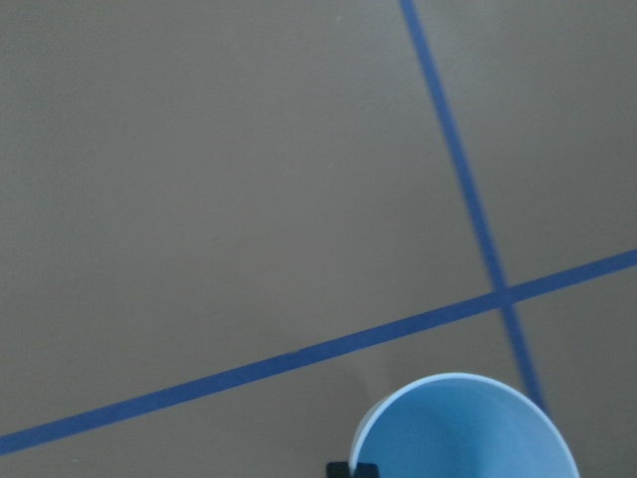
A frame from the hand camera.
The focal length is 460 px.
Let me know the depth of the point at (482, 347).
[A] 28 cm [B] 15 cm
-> A
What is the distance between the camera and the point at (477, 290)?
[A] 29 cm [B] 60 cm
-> A
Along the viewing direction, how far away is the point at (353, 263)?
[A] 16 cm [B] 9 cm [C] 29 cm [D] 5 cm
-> C
